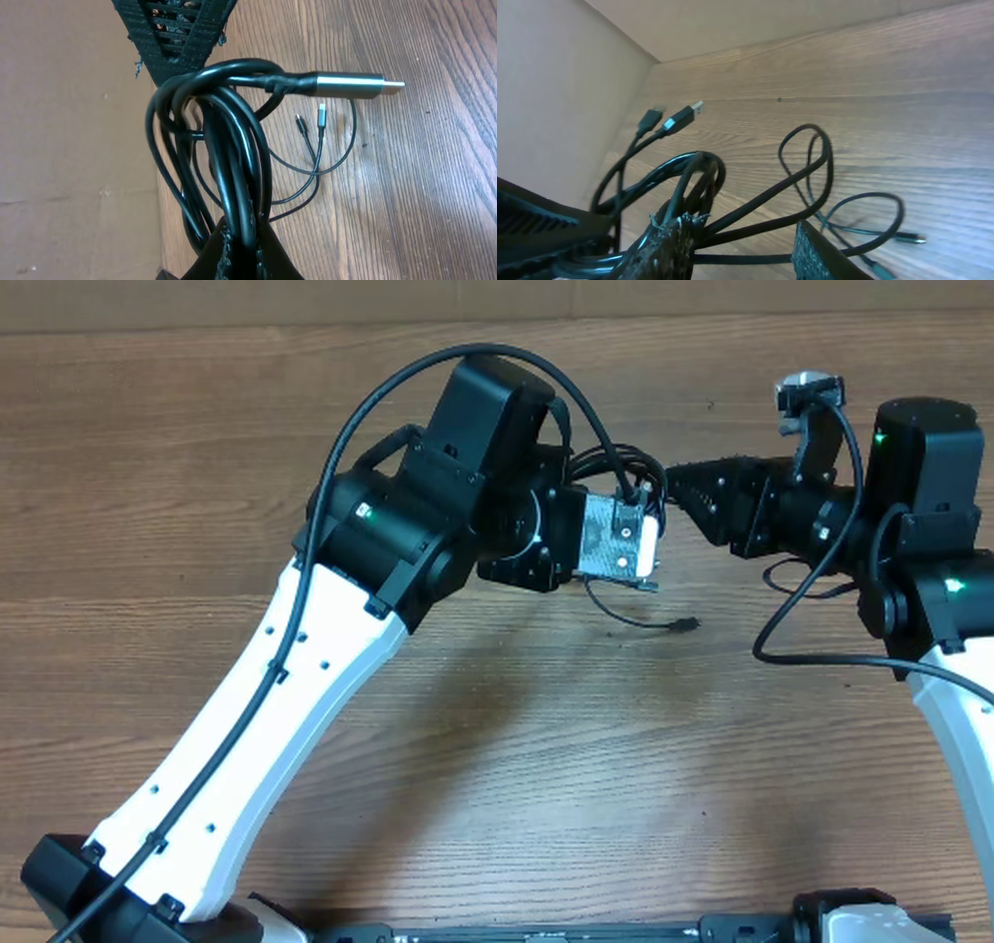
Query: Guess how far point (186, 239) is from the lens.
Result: 0.501 metres
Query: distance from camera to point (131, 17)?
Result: 0.089 metres
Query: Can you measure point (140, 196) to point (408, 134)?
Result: 0.493 metres
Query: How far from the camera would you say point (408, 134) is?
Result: 0.311 metres
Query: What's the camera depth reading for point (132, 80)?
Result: 0.561 metres
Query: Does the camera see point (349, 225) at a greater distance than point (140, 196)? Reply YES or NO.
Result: NO
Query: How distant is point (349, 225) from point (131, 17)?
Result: 0.346 metres
